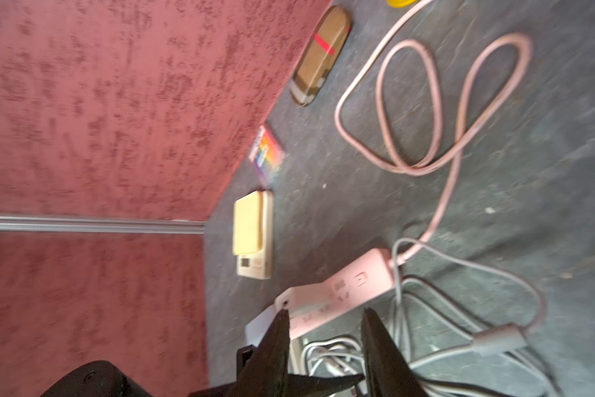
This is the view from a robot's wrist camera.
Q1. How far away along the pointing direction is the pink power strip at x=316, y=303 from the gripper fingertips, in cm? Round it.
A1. 14cm ahead.

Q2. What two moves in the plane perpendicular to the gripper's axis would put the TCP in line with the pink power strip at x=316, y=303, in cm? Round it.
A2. The gripper should go 1cm left and 16cm down.

